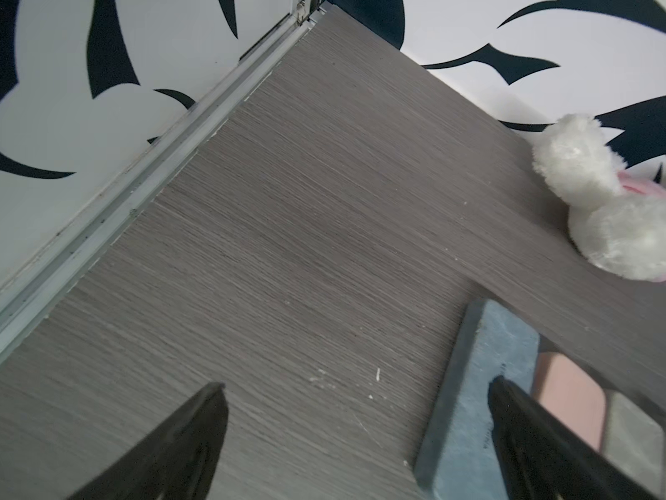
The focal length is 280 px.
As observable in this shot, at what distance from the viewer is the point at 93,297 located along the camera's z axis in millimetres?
228

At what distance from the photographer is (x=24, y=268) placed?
0.746ft

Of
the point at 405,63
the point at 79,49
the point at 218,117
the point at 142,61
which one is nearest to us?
the point at 79,49

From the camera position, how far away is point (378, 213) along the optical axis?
0.991ft

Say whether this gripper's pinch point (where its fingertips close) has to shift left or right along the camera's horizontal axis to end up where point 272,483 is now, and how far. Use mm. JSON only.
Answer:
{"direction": "left", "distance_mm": 51}

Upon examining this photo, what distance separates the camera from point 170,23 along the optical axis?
0.867 feet

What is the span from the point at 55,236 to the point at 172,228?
0.289 feet

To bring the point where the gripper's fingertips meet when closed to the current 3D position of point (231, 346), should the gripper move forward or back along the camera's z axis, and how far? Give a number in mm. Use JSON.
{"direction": "forward", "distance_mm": 138}

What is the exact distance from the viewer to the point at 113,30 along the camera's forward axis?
8.87 inches

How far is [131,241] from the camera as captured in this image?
246 mm

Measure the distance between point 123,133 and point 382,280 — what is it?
279mm

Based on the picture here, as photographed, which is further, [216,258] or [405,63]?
[405,63]

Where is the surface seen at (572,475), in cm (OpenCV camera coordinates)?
(5.6, 4.9, 6.2)

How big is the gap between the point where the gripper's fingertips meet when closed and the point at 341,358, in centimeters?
15.7

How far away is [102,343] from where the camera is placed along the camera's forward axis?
0.720 ft

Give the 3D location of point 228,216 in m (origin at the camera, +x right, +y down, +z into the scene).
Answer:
(-0.096, -0.030, 0.268)

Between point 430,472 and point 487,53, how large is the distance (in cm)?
46.4

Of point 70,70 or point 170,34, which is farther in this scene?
point 170,34

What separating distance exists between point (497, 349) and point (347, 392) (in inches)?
5.48

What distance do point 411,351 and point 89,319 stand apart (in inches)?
10.29

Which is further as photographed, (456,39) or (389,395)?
(456,39)

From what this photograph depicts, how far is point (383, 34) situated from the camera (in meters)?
0.413

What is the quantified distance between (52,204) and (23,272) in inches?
2.09

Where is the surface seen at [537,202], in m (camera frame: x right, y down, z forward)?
(0.280, -0.061, 0.360)

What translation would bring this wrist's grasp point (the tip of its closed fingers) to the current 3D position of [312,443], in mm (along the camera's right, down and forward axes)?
(-22, 94, 128)

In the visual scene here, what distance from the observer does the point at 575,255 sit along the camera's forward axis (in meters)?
0.345

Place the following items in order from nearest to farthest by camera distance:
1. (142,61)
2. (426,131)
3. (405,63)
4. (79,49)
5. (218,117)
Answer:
(79,49) → (142,61) → (218,117) → (426,131) → (405,63)
